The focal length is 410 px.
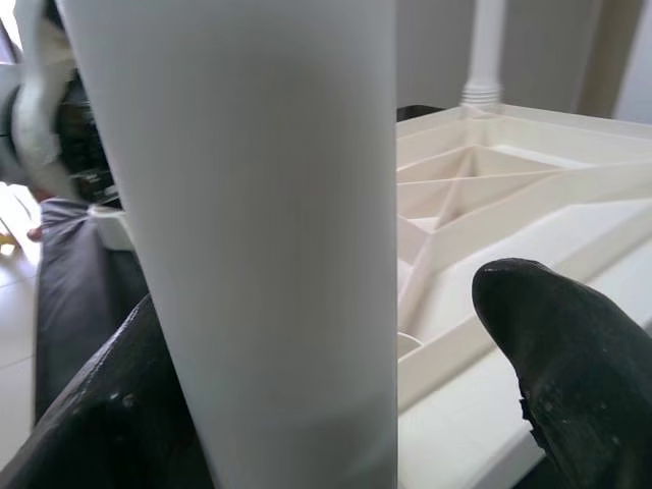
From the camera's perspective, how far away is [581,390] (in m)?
0.063

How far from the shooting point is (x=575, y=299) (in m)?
0.071

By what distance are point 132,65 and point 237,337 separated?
3.7cm

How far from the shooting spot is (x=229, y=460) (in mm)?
64

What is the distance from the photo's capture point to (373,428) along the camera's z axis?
0.068 meters

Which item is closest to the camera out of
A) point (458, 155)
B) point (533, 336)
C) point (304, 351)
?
point (304, 351)

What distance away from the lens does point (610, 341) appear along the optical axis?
0.062 metres

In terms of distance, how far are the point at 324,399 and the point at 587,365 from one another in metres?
0.041

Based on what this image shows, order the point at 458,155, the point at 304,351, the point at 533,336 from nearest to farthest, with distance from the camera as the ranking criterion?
1. the point at 304,351
2. the point at 533,336
3. the point at 458,155

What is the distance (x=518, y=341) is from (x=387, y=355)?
0.032m

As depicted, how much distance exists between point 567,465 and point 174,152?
0.076 m

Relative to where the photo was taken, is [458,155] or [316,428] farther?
[458,155]

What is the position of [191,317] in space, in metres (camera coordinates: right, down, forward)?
(-0.018, 0.011, 0.056)

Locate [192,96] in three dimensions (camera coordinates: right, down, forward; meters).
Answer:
(-0.016, -0.018, 0.050)

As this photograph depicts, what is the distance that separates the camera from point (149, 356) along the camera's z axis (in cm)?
6.1

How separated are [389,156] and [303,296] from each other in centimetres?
2.4

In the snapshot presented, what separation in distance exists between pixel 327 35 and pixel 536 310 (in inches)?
2.43

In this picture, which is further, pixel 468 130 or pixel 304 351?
pixel 468 130

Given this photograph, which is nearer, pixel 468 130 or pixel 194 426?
pixel 194 426

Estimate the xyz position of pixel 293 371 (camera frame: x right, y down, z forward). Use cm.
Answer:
(-0.4, 1.8, 5.7)

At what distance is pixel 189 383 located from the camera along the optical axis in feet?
0.201

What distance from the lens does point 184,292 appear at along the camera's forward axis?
2.19 inches

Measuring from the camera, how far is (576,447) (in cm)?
6.2
